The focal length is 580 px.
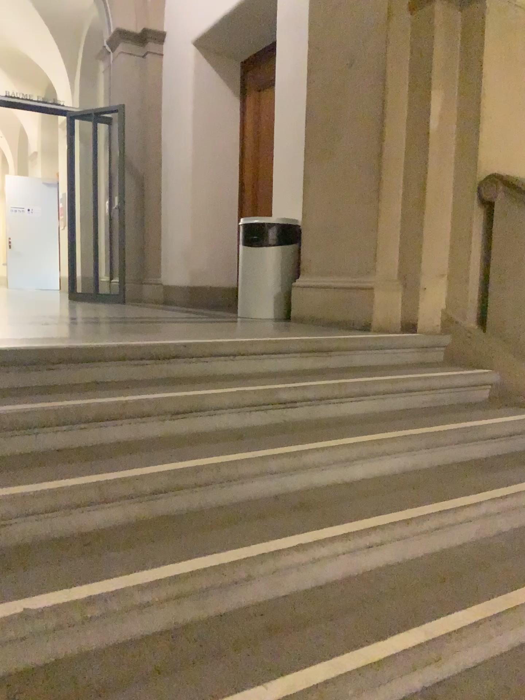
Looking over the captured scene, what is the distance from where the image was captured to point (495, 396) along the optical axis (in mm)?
2805

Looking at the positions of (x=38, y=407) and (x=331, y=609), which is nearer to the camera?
(x=331, y=609)

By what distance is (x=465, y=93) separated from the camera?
3.08 metres

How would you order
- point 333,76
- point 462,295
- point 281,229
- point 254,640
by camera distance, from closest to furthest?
point 254,640 → point 462,295 → point 333,76 → point 281,229

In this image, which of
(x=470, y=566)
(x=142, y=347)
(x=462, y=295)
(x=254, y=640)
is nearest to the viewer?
(x=254, y=640)

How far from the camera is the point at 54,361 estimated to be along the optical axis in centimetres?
222

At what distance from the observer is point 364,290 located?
10.9 feet

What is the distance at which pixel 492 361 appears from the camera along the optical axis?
2953mm

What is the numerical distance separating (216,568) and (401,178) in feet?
8.04

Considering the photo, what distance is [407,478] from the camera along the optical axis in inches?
84.8

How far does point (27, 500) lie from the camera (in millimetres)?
1542

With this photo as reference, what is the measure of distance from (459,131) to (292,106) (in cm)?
170

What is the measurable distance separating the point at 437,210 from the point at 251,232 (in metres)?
1.54

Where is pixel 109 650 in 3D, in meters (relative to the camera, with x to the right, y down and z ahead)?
(-0.36, 0.73, 1.37)

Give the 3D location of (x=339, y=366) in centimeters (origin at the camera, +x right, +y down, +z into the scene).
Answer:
(36, 11, 270)

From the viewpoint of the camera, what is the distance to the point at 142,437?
6.24 feet

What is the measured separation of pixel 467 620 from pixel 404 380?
1.30 metres

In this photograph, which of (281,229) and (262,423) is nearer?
(262,423)

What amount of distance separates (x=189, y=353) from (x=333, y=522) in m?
1.02

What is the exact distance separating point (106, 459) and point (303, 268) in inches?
92.1

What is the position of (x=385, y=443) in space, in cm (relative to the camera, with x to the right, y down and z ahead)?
(46, 38, 217)

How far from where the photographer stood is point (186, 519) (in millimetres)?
1746

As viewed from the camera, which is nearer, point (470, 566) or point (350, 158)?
point (470, 566)
